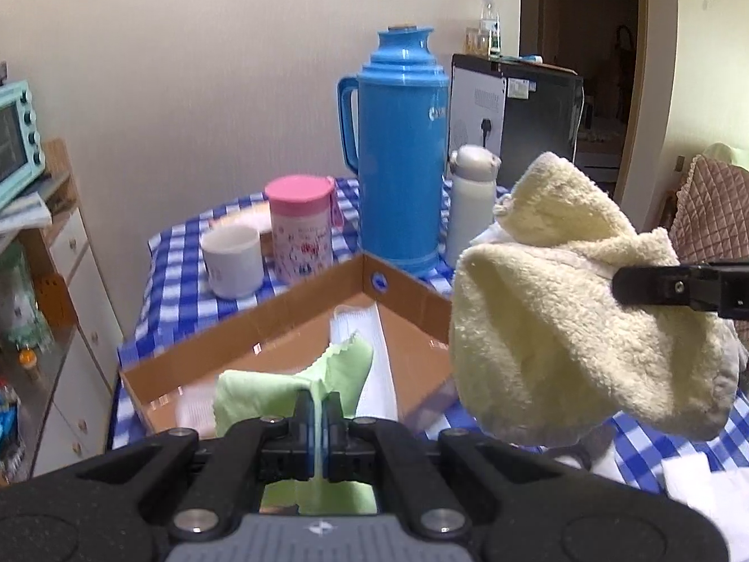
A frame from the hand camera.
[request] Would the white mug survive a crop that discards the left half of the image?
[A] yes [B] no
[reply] B
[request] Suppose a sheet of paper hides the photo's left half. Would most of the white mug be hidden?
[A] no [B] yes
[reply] B
